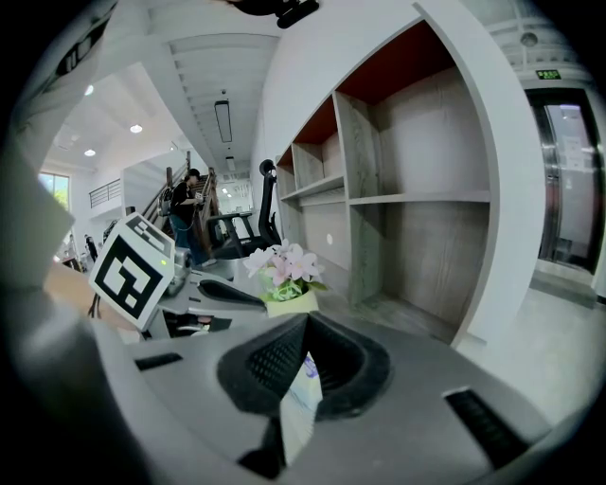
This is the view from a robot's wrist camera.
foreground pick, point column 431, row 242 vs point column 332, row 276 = Point column 431, row 242.
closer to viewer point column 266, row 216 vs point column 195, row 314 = Point column 195, row 314.
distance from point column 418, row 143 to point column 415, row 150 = 16 mm.
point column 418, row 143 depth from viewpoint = 226 mm.
